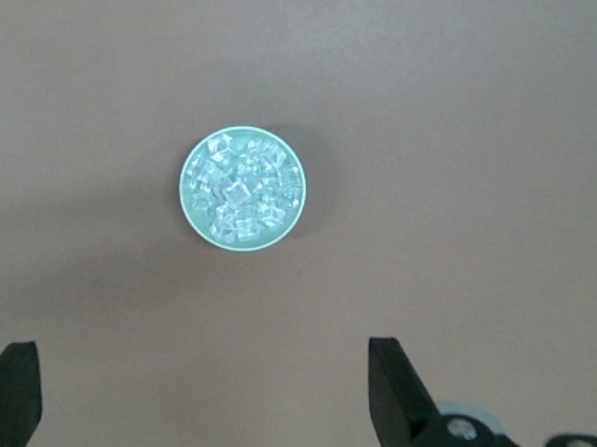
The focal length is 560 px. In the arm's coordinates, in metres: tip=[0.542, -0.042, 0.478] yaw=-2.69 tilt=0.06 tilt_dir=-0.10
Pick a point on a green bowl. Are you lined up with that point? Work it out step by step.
Green bowl: pixel (242, 176)
Spot straight below the gripper: (248, 166)
Gap right in the picture ≈ -0.007 m
Gap up in the picture ≈ -0.011 m
Picture right, in the arm's axes = (cos(yaw), sin(yaw)) = (cos(-2.69), sin(-2.69)) = (-0.900, -0.436)
Picture up, in the arm's axes = (-sin(yaw), cos(yaw)) = (0.436, -0.900)
Move = gap right × picture right + gap up × picture up = -0.007 × (-0.900, -0.436) + (-0.011) × (0.436, -0.900) = (0.002, 0.013) m
New position = tip + move = (0.542, -0.042) + (0.002, 0.013) = (0.544, -0.029) m
Distance to move = √(0.002² + 0.013²) = 0.013 m
Lined up (within 0.02 m)? 0.013 < 0.02, so yes
